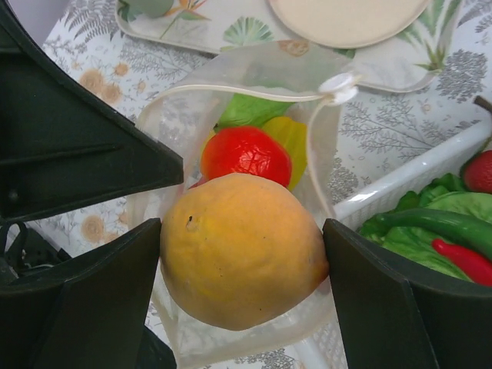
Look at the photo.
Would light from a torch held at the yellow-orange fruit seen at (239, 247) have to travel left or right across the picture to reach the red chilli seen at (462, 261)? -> right
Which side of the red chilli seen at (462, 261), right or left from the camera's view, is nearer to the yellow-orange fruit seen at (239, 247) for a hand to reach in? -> left
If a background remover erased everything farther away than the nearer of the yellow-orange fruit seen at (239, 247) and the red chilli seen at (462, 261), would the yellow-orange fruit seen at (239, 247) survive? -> yes
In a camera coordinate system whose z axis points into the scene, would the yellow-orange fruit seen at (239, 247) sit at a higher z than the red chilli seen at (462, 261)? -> no
